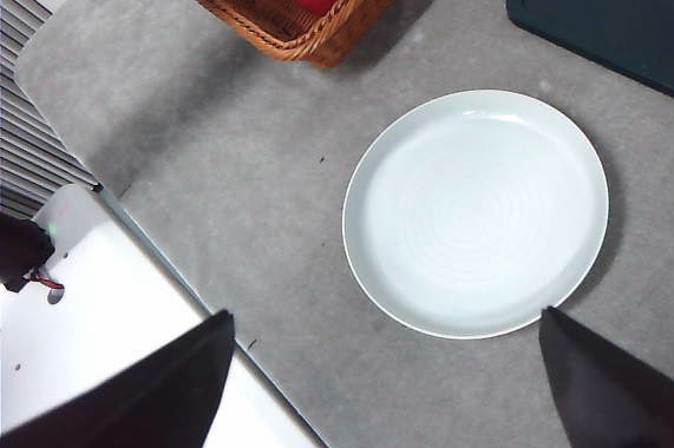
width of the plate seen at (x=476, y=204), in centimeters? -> 18.4 cm
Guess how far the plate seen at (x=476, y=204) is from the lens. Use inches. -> 15.1 in
